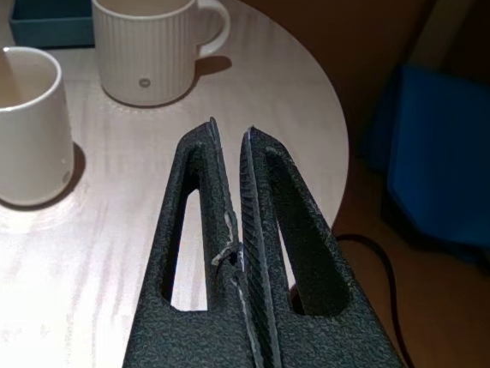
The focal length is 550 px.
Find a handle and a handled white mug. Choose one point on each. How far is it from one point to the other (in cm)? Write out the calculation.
Handle: pixel (208, 4), depth ≈ 47.8 cm
Handled white mug: pixel (146, 2), depth ≈ 50.7 cm
Gap in the image plane ≈ 5.7 cm
Depth gap = 50.7 − 47.8 = 2.9 cm
Straight-line distance = √(gap in the image plane² + depth gap²) = √(5.7² + 2.9²) = 6.4 cm
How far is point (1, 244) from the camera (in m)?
0.390
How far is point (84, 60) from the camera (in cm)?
55.7
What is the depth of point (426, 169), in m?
0.712
